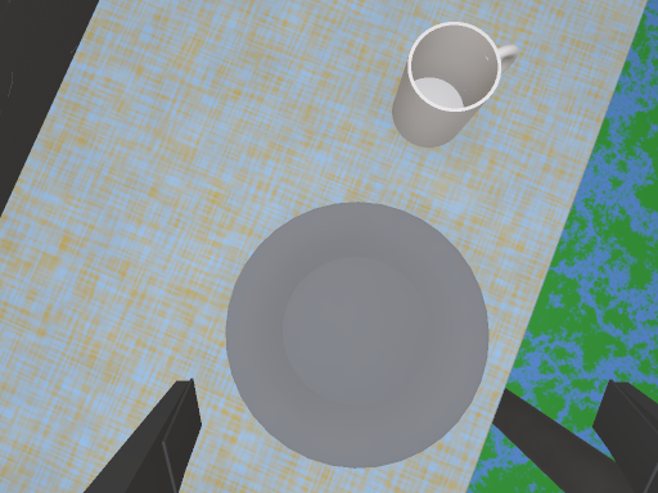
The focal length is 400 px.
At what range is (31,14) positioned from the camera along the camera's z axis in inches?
19.66

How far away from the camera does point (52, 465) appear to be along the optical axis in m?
0.41

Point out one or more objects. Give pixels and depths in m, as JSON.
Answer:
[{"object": "plate", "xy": [357, 335], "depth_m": 0.413}, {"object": "mug", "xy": [449, 81], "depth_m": 0.426}]

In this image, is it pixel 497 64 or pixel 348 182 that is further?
pixel 348 182

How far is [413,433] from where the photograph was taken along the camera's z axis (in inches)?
15.52

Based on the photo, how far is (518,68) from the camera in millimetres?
433

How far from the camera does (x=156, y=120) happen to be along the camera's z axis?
437 mm

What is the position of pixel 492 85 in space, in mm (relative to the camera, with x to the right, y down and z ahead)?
(138, -136, 339)

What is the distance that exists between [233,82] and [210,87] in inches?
1.02

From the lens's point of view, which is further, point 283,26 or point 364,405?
point 283,26

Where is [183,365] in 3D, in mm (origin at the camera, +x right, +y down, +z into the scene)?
(-151, 123, 418)

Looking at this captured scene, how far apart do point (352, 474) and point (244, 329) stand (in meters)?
0.18

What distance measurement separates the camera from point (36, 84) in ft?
1.78

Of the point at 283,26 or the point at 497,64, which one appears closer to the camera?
the point at 497,64

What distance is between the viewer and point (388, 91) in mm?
434

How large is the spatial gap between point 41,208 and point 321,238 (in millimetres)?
303

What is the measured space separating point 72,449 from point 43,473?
1.48 inches

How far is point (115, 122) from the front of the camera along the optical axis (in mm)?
437
